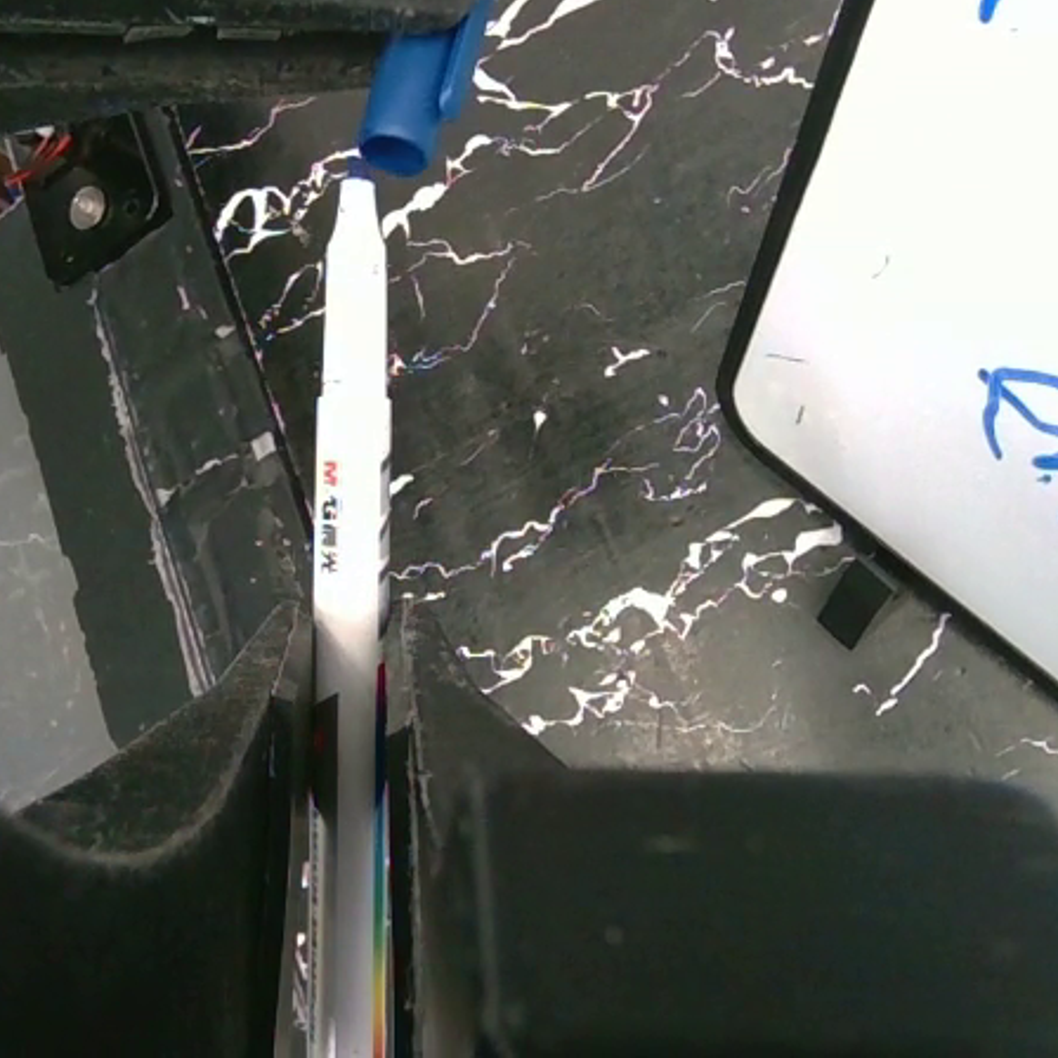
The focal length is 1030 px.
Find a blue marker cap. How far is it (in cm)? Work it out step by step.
Pixel: (421, 88)
Endpoints: (398, 35), (478, 58)
Apparent size = sqrt((478 - 398)^2 + (58 - 35)^2) = 83 px
Actual size ≈ 1.1 cm
Depth = focal length * actual size / apparent size = 1030 * 1.1 / 83 = 13.7 cm
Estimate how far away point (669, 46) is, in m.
0.343
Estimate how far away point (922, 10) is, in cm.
18.3
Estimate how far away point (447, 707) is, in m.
0.100
